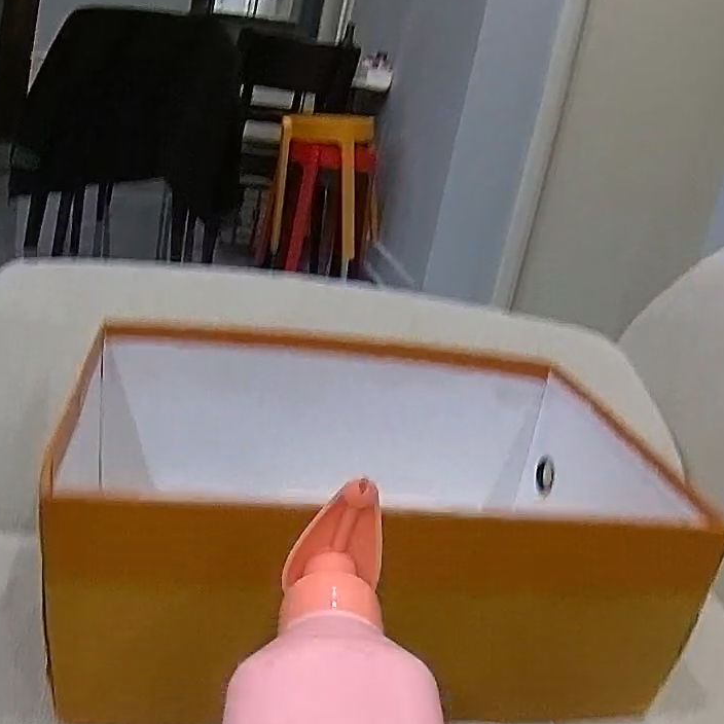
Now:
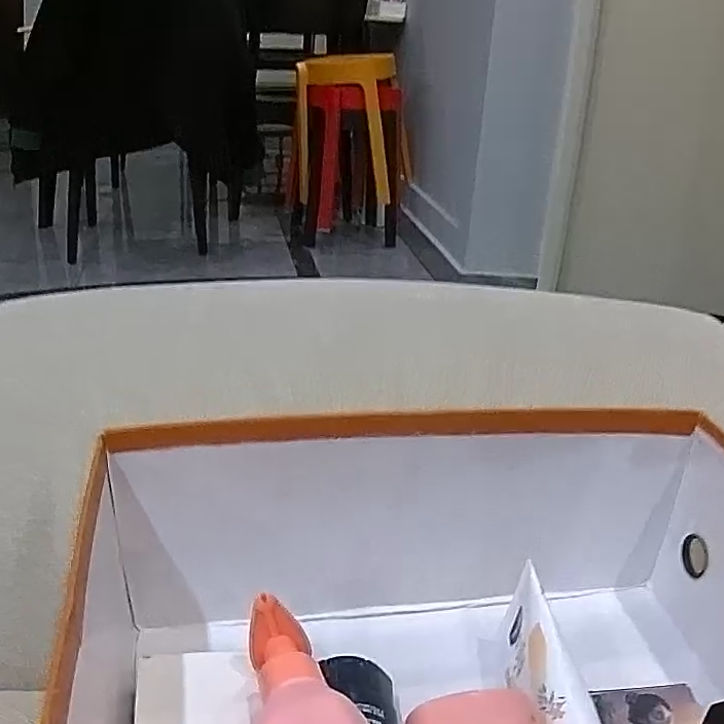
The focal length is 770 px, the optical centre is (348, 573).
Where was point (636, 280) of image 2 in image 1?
hidden
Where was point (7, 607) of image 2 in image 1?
[2, 464]
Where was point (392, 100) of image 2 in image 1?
[366, 162]
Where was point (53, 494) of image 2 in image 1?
[50, 387]
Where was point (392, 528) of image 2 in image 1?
[307, 430]
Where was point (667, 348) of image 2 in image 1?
[554, 348]
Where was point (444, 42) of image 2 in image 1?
[420, 114]
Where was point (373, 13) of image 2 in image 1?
[361, 80]
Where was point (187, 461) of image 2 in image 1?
[161, 355]
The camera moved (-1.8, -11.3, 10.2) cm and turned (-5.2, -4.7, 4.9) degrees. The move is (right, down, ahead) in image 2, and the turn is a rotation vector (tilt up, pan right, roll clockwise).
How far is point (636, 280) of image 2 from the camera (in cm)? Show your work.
Same point in image 1: hidden, so can't triangulate
Depth ≈ 189.9 cm
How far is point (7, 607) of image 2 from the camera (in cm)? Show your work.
Same point in image 1: (2, 464)
Lens distortion: too large to triangulate
Depth ≈ 36.7 cm
